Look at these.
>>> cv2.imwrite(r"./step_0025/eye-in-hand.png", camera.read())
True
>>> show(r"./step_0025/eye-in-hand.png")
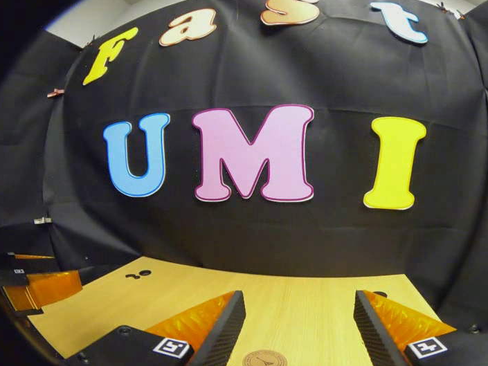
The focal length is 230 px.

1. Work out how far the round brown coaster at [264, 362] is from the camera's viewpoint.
30.0 cm.
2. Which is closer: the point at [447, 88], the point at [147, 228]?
The point at [447, 88].
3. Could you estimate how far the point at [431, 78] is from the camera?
43.8 cm.
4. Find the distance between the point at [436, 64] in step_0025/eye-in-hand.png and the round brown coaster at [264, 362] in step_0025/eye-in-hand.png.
106.1 cm.
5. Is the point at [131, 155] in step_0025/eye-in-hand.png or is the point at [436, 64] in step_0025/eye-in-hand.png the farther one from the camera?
The point at [131, 155] in step_0025/eye-in-hand.png.
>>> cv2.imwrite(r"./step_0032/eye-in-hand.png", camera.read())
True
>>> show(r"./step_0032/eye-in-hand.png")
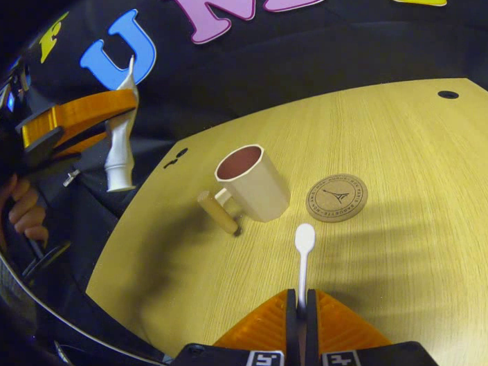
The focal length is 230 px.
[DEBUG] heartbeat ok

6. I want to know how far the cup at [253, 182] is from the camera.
28.6 cm.
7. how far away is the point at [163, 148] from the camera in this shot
92.7 cm.
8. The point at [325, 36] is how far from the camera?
43.1 cm.
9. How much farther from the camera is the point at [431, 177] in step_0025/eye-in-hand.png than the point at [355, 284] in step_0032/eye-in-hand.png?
31.1 cm.
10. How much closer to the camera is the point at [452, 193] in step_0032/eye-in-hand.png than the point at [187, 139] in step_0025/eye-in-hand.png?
51.3 cm.
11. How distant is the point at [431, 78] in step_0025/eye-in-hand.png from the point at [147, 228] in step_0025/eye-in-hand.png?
120.5 cm.
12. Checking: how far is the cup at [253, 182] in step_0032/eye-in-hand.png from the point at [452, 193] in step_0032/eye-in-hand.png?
26.6 cm.
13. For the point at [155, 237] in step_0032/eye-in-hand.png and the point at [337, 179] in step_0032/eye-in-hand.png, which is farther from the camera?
The point at [155, 237] in step_0032/eye-in-hand.png.
